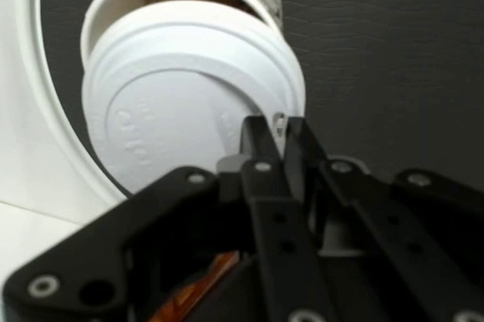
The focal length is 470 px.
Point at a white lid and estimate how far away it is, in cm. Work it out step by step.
Location: (192, 68)
Edges: (84, 113), (295, 57)
Size in pixels = √((295 − 84)² + (113 − 57)²) = 218 px
Physical size ≈ 8.3 cm
Depth = focal length × physical size ÷ size in pixels = 470 × 8.3 ÷ 218 = 17.9 cm
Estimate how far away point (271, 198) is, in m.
0.106
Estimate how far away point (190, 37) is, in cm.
16.3
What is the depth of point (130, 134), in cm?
17.9
